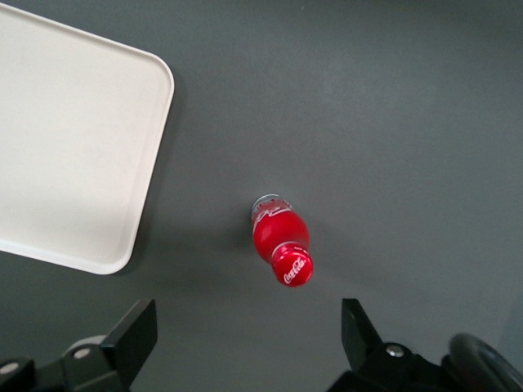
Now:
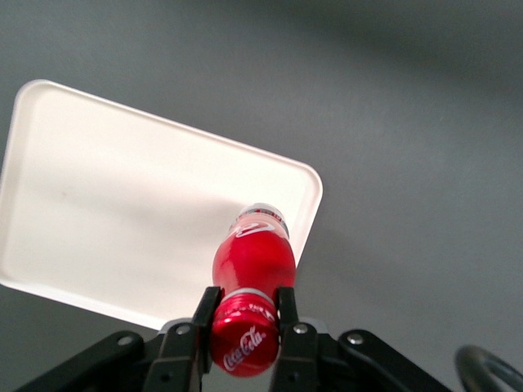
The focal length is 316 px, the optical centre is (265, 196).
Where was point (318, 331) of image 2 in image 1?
on the gripper
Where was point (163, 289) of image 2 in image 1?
[0, 200]
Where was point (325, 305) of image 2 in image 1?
[188, 215]
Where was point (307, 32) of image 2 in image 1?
out of view
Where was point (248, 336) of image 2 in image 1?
moved
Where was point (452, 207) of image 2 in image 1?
[319, 105]
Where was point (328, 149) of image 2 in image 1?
[178, 39]
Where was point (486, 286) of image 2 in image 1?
[363, 192]
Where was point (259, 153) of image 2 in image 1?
[101, 42]
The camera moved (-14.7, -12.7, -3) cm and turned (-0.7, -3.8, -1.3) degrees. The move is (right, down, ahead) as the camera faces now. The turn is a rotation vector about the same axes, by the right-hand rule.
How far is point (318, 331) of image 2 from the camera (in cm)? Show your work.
Match in image 1: it moves with the camera, so can't triangulate
Estimated depth ≈ 10.7 cm
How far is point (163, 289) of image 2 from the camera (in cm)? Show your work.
Match in image 1: (0, 200)
Lens distortion: small
With the camera's turn undone = (0, 200) rotated by (0.7, 3.8, 1.3) degrees = (34, 191)
Parallax in x = 34 - 163 = -129 px
Pixels from centre = 34 - 265 = -231 px
Depth = (focal length × move right - pixels from centre × move ahead) / parallax = (316 × (-14.7) - (-231) × (-3)) / (-129) = (-4645.2 - 693) / (-129) = -5338.2 / (-129) = 41.4 cm
